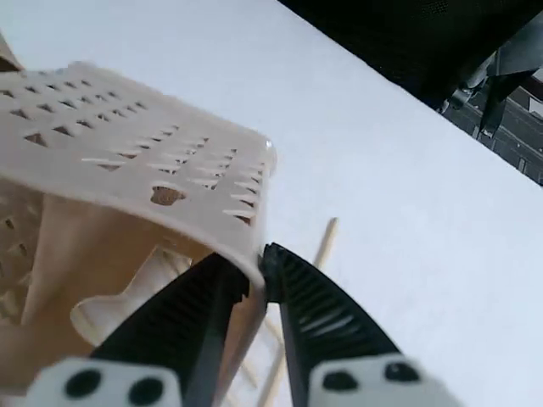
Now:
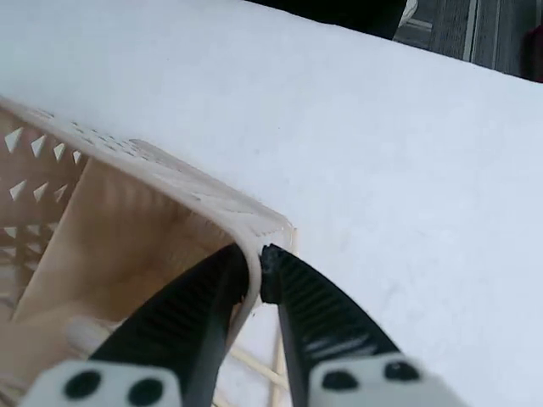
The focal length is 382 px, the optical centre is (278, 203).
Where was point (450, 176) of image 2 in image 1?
[476, 233]
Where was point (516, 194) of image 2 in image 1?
[526, 268]
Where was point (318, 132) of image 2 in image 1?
[377, 159]
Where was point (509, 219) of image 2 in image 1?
[518, 285]
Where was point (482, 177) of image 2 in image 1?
[501, 244]
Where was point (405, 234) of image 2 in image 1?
[433, 263]
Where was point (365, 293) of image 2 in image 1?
[390, 298]
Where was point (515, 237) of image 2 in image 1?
[521, 301]
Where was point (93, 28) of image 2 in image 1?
[220, 18]
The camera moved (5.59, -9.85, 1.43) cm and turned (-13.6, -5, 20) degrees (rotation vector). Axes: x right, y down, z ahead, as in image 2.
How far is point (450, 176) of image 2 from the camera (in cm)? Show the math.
Match in image 1: (476, 233)
Lens distortion: small
With the camera's turn undone = (476, 233) rotated by (13.6, 5, -20) degrees = (509, 60)
Disparity in y = 60 - 176 = -116 px
Pixels from centre = 60 - 203 = -143 px
Depth = (focal length · move down - pixels from centre · move ahead) / disparity = (382 · (-9.85) - (-143) · 1.43) / (-116) = (-3762.7 - (-204.49)) / (-116) = -3558.21 / (-116) = 30.7 cm
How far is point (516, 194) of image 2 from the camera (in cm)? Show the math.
Match in image 1: (526, 268)
Lens distortion: small
With the camera's turn undone = (526, 268) rotated by (13.6, 5, -20) degrees = (572, 78)
Disparity in y = 78 - 194 = -116 px
Pixels from centre = 78 - 203 = -125 px
Depth = (focal length · move down - pixels from centre · move ahead) / disparity = (382 · (-9.85) - (-125) · 1.43) / (-116) = (-3762.7 - (-178.75)) / (-116) = -3583.95 / (-116) = 30.9 cm
